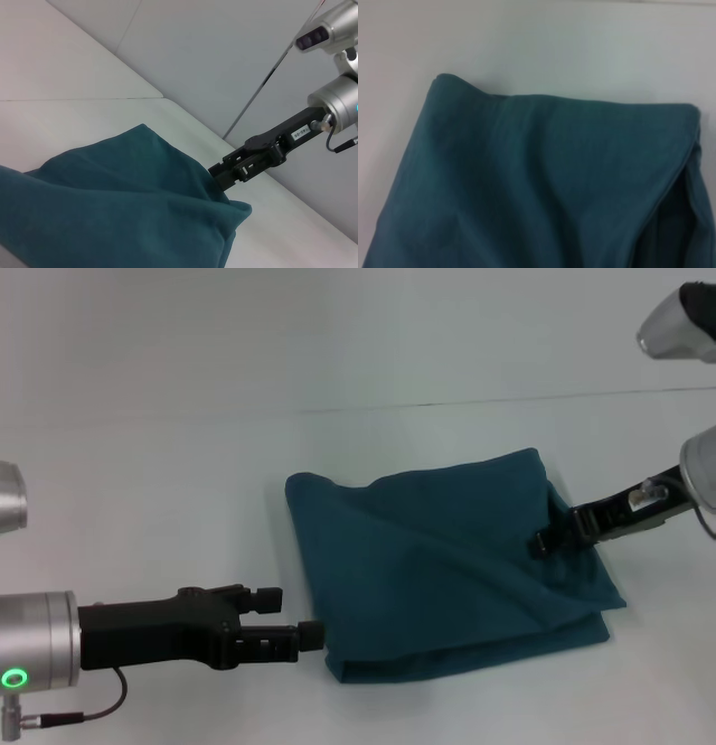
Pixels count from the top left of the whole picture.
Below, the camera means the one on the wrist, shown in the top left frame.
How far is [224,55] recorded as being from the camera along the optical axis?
0.788 meters

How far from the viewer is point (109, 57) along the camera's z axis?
886mm

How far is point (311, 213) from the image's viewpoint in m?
0.720

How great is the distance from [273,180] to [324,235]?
15.5 centimetres

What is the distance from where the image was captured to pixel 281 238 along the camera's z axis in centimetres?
54.0

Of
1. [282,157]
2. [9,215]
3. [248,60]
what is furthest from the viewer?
[248,60]

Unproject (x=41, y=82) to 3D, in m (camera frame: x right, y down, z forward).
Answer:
(-0.211, -0.084, 0.543)

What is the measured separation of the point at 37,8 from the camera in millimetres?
887

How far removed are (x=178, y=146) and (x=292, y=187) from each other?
1.008 feet

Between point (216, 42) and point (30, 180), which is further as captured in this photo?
point (216, 42)

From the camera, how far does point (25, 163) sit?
0.362m

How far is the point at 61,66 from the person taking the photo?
25.63 inches

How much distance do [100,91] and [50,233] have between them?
0.391 metres

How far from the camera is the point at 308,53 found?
27.88 inches

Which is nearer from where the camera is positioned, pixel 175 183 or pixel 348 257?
pixel 175 183

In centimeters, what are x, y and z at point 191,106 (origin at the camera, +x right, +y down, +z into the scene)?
(4.2, -7.4, 84.8)

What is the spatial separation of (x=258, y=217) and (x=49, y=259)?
1.217ft
